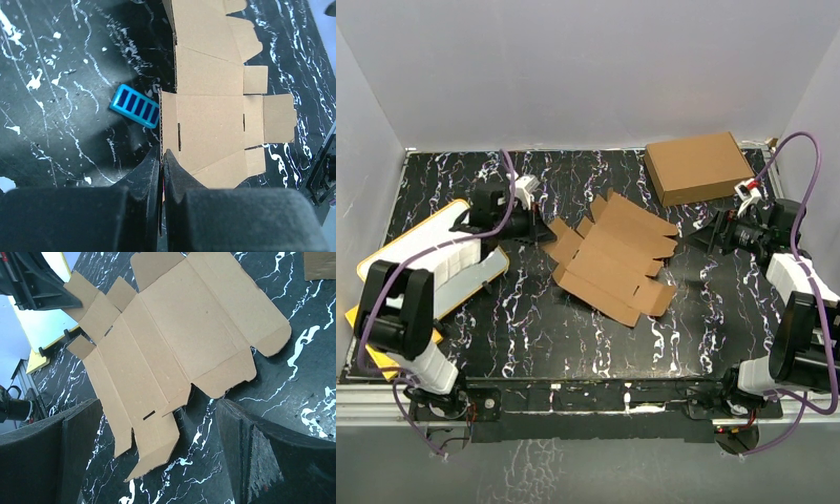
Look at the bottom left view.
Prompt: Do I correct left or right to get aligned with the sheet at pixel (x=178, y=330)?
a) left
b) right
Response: b

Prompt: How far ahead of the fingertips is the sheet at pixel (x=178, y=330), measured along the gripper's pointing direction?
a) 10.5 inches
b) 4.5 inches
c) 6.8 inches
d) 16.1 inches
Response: c

